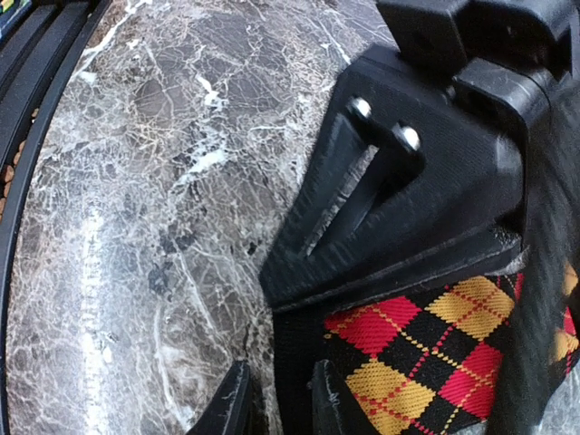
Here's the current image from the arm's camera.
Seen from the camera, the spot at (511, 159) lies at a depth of 1.8 inches.
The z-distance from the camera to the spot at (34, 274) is 3.5 inches.
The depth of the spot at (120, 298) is 3.8 inches.
